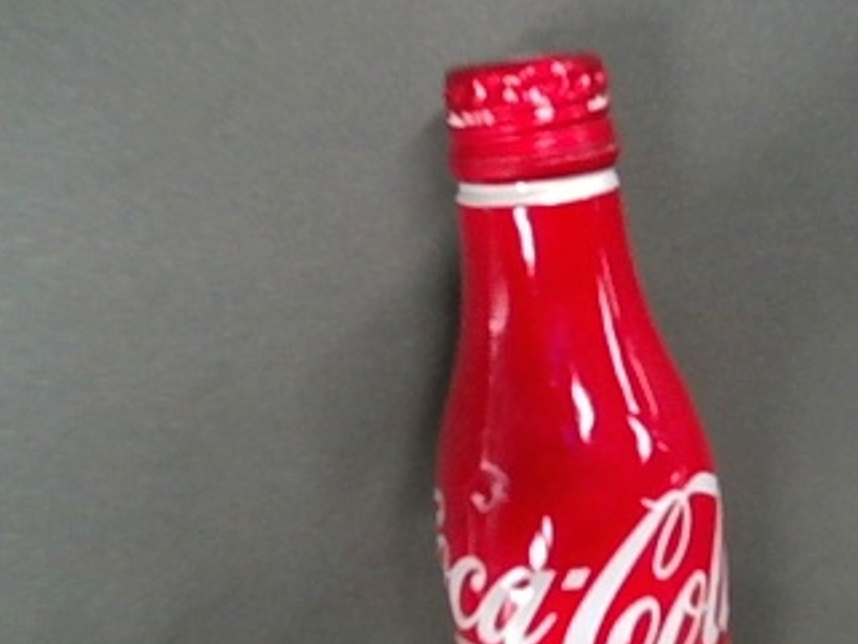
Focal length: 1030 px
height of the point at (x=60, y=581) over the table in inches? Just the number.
0.0
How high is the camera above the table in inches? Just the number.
7.6
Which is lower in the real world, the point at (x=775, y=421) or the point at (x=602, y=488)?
point at (x=775, y=421)
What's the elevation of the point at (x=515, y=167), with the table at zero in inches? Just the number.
1.5
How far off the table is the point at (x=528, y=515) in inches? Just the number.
1.9
